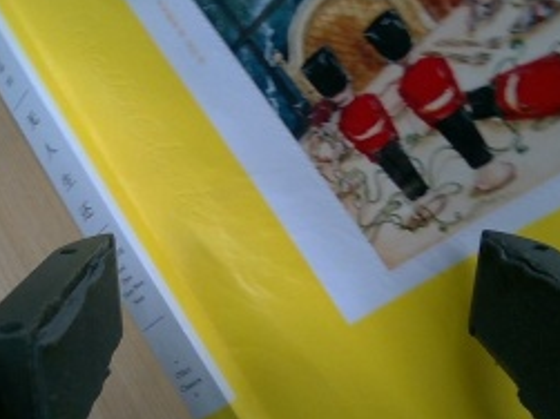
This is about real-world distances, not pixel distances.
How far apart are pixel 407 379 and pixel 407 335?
11mm

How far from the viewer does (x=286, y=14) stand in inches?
5.38

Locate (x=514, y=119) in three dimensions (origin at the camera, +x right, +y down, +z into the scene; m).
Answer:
(0.057, -0.022, 0.121)

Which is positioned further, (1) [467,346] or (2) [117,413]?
(2) [117,413]

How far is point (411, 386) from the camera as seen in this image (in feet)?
0.412

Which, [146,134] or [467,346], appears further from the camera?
[146,134]

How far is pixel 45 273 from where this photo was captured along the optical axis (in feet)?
0.253

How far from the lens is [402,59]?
129 mm

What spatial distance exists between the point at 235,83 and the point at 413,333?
86mm

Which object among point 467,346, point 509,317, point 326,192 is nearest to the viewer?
point 509,317

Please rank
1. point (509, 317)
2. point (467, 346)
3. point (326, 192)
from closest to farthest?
point (509, 317), point (467, 346), point (326, 192)

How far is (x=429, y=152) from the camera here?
0.419 ft

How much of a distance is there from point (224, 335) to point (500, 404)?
6.9 cm

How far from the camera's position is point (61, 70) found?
147 mm

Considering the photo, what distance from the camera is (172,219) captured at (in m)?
0.139

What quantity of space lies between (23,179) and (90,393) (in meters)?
0.143

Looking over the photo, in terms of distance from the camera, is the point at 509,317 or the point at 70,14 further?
the point at 70,14

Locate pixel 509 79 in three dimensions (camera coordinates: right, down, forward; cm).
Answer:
(5.5, -3.1, 12.0)

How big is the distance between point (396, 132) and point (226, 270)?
0.059m

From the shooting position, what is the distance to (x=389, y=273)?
13.1 centimetres

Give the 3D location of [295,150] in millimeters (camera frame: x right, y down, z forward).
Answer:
(4, -17, 140)

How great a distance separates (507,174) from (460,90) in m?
0.024

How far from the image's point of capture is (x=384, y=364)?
0.127 m
